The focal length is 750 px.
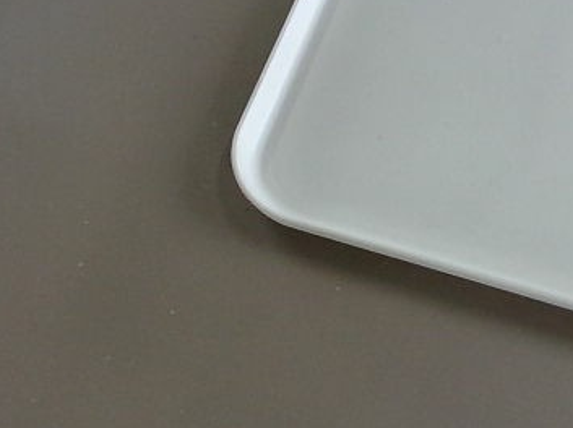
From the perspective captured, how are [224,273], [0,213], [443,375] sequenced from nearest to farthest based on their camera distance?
[443,375] < [224,273] < [0,213]

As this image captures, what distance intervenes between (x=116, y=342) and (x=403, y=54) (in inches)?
6.67

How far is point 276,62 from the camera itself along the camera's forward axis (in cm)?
32.1

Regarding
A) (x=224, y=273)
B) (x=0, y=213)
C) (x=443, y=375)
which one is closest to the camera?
(x=443, y=375)

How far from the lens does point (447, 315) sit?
27.6cm

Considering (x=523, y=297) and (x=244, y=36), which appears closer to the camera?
(x=523, y=297)

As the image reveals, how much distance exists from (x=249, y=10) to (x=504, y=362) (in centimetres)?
19.2

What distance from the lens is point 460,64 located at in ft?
1.04

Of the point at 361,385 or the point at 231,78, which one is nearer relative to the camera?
the point at 361,385

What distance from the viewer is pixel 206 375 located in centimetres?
27.8

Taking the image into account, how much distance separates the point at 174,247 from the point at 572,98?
0.17 meters

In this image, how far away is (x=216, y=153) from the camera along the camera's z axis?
31.7 centimetres

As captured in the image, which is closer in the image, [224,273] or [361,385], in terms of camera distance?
[361,385]

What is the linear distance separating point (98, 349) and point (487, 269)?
15.0 cm

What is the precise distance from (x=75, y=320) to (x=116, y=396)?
1.40 inches

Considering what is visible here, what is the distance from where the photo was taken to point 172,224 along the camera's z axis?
1.003 feet

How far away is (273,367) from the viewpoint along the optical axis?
0.907 ft

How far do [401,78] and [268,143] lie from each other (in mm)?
63

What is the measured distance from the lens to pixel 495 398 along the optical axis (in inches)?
10.31

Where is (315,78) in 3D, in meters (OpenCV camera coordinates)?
(0.013, -0.059, 0.324)

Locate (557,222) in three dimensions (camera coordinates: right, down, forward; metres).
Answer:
(0.101, 0.003, 0.283)

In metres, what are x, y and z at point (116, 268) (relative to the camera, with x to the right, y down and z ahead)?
(-0.068, 0.022, 0.301)

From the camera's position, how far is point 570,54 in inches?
12.28
